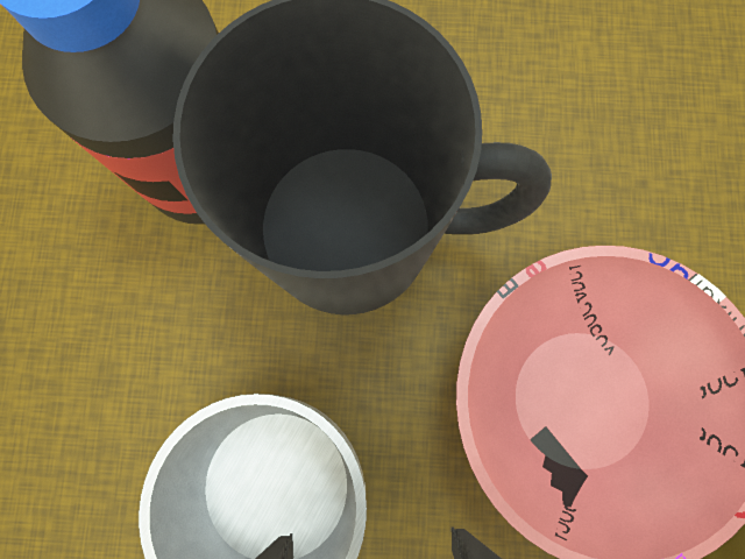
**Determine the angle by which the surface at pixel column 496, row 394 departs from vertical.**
41°.

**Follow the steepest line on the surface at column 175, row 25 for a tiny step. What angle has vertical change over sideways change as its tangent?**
57°.

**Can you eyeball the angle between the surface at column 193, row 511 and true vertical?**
12°.

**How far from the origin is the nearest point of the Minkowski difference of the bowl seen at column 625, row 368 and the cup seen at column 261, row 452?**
0.034 meters.

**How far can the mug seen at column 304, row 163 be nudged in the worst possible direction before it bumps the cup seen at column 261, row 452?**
0.032 meters.

